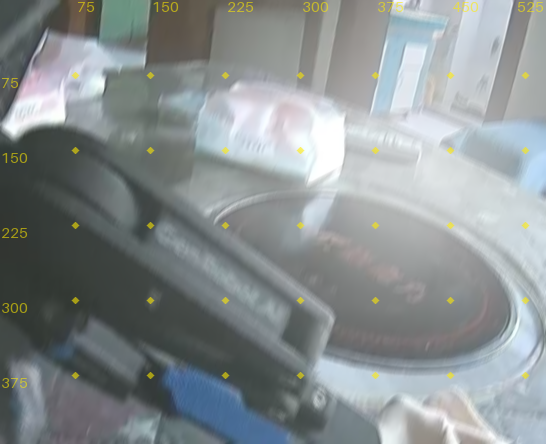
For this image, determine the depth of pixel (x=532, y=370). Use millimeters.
318mm
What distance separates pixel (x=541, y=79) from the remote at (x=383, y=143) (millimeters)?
1578mm
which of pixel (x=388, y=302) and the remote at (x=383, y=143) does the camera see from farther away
the remote at (x=383, y=143)
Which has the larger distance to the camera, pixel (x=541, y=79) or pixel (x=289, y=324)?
pixel (x=541, y=79)
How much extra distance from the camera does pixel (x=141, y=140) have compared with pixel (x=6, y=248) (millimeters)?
438mm
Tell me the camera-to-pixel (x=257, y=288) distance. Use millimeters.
138mm
